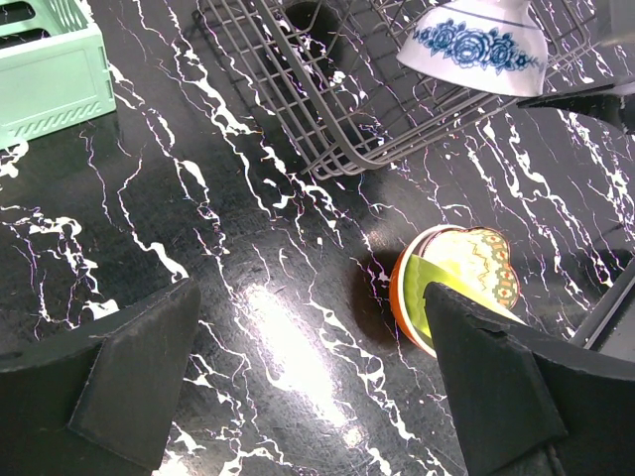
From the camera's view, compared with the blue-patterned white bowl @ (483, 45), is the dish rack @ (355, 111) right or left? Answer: left
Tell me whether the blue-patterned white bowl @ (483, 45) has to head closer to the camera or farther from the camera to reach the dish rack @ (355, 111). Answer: farther
